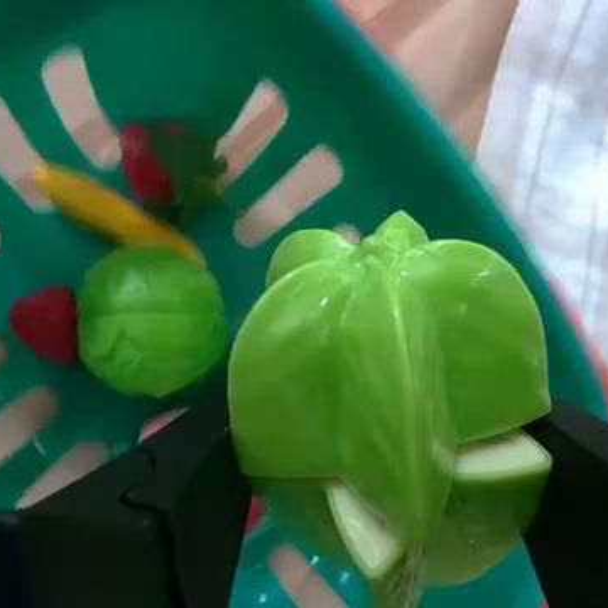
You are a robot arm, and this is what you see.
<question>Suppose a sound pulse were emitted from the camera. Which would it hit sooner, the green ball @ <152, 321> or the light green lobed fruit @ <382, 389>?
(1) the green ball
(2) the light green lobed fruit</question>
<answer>(2)</answer>
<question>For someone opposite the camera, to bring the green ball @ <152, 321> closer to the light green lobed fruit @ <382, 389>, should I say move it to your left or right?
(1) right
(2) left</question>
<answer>(2)</answer>
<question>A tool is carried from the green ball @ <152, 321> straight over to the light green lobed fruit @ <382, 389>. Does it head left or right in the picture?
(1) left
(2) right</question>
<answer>(2)</answer>
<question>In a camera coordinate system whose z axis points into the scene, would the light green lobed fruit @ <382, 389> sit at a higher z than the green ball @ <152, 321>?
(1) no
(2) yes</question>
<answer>(1)</answer>
